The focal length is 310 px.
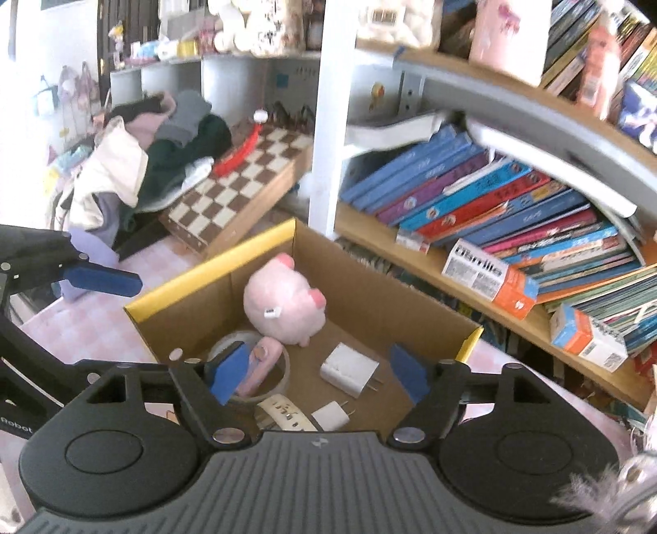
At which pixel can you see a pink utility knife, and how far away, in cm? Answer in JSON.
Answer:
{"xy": [263, 366], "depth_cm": 28.8}

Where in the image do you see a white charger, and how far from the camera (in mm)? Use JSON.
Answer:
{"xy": [349, 370], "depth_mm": 308}

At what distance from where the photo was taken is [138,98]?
1.031 m

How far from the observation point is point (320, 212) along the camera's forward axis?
47.8 centimetres

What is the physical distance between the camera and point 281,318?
27.8cm

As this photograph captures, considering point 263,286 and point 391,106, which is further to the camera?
point 391,106

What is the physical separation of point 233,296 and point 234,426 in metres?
0.285

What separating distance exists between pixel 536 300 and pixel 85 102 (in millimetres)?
2719

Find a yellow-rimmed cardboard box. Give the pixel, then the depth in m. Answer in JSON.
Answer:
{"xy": [214, 263], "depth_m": 0.286}

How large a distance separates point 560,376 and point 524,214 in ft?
1.059

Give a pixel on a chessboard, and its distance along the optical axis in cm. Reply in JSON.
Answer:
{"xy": [246, 181], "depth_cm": 46.4}

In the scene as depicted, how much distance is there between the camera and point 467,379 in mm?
82

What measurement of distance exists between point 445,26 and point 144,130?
535 millimetres

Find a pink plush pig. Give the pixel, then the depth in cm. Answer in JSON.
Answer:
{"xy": [283, 308], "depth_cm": 27.8}

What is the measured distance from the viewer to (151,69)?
727 millimetres

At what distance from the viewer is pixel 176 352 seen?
30.4 centimetres

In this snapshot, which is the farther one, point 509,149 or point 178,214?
point 178,214

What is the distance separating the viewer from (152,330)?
10.23 inches

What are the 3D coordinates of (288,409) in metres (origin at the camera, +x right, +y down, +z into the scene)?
(-0.023, 0.103, 0.215)

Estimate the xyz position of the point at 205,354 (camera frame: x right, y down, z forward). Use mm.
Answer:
(-134, 95, 337)

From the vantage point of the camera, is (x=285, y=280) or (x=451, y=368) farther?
(x=285, y=280)

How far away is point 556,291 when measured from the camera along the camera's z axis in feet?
1.160
